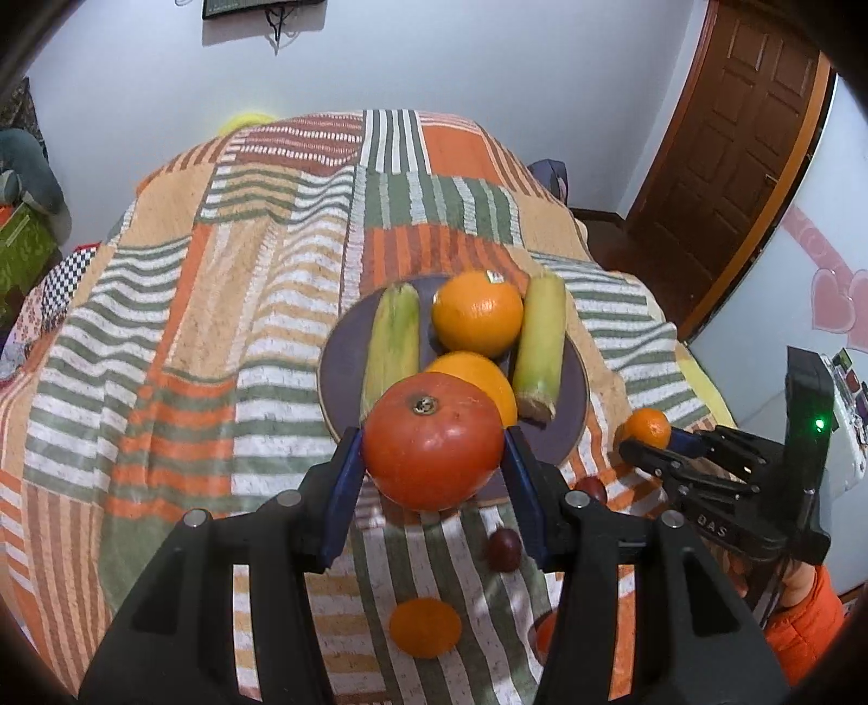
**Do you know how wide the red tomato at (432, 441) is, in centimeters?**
4.6

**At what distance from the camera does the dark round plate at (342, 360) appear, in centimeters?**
22.6

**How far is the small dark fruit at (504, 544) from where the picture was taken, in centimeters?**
15.5

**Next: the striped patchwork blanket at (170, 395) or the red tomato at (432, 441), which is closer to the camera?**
red tomato

